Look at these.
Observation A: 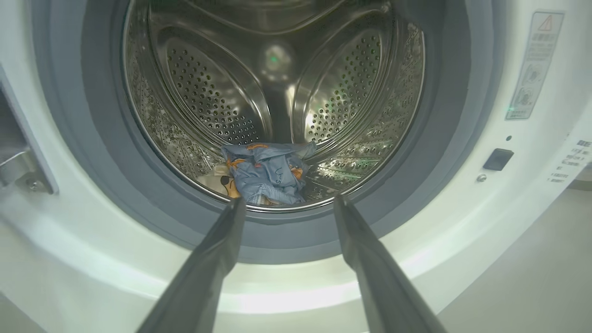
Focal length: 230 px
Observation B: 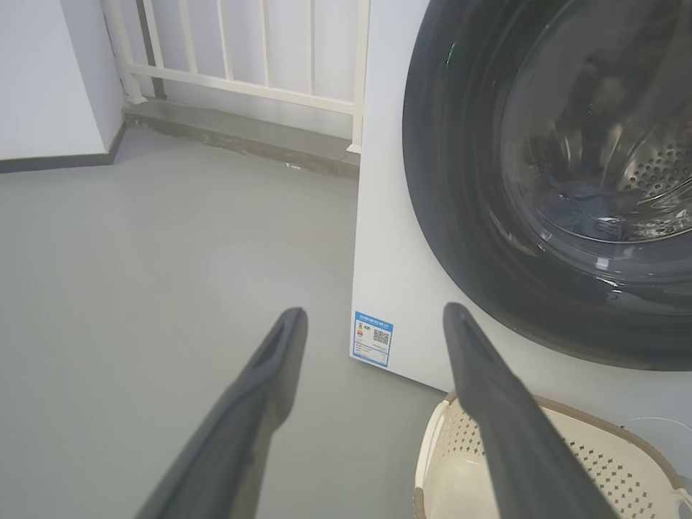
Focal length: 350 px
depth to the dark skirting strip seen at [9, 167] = 50 inches
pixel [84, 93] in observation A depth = 6 inches
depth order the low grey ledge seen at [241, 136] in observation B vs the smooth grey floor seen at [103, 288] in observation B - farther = the low grey ledge
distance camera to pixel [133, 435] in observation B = 21 inches
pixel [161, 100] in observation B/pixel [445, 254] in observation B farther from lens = pixel [161, 100] in observation B
